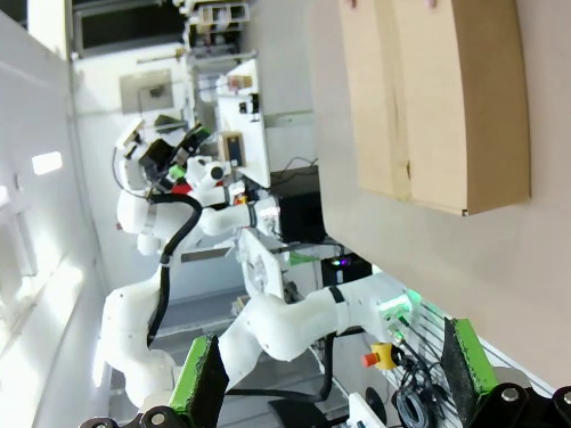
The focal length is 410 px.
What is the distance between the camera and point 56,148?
467.3 centimetres

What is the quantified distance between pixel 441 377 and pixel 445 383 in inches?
0.69

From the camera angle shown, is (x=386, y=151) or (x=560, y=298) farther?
(x=386, y=151)

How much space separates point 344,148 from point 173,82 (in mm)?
5677

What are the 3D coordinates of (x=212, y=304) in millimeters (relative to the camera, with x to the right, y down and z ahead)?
(-1086, 1321, 5931)

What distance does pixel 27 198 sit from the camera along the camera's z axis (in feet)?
11.710

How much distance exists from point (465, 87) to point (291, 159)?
11.476ft

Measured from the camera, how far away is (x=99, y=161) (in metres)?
5.757

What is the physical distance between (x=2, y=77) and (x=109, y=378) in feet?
12.033

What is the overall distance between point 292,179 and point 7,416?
8.413 ft

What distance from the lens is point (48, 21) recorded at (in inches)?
200.65

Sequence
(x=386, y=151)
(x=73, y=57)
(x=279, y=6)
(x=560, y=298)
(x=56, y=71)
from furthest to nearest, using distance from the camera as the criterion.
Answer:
(x=73, y=57) → (x=56, y=71) → (x=279, y=6) → (x=386, y=151) → (x=560, y=298)

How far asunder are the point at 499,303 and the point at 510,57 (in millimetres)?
322

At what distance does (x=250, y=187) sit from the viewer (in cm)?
232.1

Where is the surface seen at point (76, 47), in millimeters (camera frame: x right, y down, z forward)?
(-3270, -2628, 5537)

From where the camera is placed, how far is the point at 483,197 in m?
0.406

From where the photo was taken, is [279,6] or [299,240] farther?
[279,6]

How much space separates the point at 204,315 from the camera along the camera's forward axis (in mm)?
5648

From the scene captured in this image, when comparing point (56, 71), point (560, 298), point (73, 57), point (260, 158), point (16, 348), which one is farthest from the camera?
point (73, 57)

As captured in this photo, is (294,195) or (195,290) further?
(195,290)

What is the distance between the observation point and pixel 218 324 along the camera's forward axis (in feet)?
17.678

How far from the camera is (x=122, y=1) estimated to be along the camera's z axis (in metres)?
5.577

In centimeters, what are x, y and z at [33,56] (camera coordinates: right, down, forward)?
(-297.1, -188.4, 398.8)
